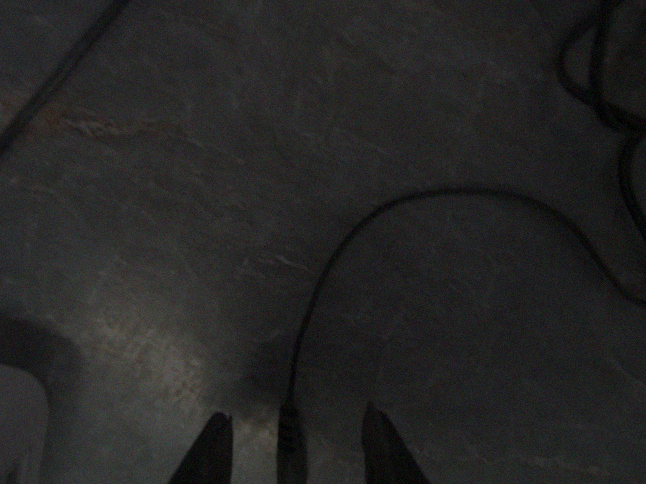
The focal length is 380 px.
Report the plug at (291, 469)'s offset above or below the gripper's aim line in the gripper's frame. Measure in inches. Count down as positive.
0.7
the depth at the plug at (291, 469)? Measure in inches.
4.1
